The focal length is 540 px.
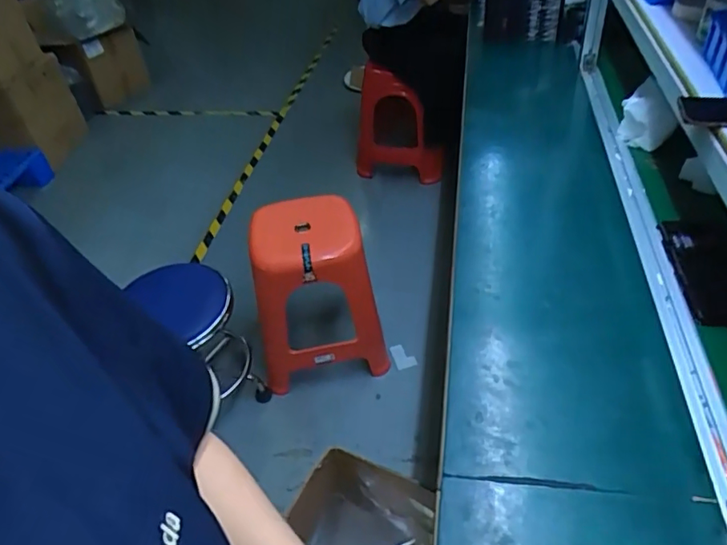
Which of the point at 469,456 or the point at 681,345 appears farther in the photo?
the point at 681,345

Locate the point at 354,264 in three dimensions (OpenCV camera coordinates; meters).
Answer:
(-0.024, -0.020, 1.445)

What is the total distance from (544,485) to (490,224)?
0.47 m

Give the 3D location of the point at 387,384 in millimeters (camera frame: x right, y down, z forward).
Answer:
(70, 326, 1578)

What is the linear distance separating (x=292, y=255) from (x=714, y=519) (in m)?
1.06

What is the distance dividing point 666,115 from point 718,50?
0.26 m

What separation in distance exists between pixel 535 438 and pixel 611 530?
12.3 centimetres

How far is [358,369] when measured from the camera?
160.7cm

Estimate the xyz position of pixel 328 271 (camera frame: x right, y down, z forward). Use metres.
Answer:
(-0.097, -0.003, 1.492)

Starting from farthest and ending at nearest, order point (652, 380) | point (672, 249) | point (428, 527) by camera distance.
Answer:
point (428, 527), point (672, 249), point (652, 380)

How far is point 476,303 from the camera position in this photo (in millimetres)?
849

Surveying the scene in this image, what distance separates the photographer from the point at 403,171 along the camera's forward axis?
233.0 cm

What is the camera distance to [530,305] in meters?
0.84

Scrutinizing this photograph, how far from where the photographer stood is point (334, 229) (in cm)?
141.6

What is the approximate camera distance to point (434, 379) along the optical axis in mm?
1535

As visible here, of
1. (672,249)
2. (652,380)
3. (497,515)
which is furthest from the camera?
(672,249)

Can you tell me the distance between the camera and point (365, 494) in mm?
1126

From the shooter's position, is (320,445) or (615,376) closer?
(615,376)

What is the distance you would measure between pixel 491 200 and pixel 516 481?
54.5cm

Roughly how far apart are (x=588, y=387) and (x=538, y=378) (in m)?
0.06

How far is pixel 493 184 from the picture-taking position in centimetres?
107.2

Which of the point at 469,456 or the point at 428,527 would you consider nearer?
the point at 469,456

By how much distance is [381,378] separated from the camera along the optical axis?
1.59 meters
